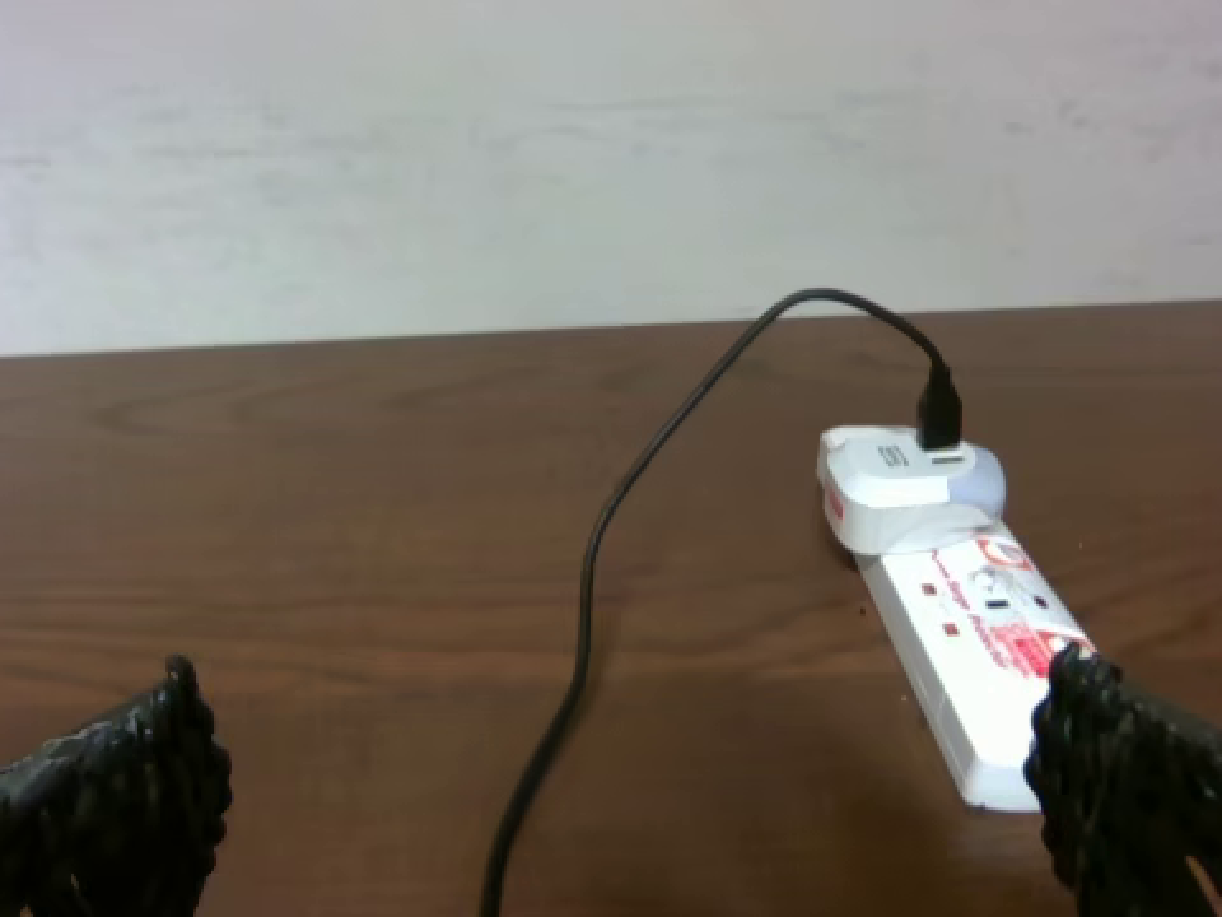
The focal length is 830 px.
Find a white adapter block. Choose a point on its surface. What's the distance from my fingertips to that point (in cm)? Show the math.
Where the fingertips would meet: pixel (611, 758), depth ≈ 9.5 cm
White adapter block: pixel (973, 615), depth ≈ 30.2 cm
Forward = object depth - fingertip depth = 30.2 - 9.5 = 20.7 cm
Right of the fingertips ≈ 13.2 cm
Down from the fingertips ≈ 2.4 cm
Distance = sqrt(forward^2 + right^2 + down^2) = sqrt(20.7^2 + 13.2^2 + 2.4^2) = 24.7 cm
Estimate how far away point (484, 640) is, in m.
0.341
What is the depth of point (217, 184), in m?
0.554
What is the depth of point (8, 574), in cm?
39.5
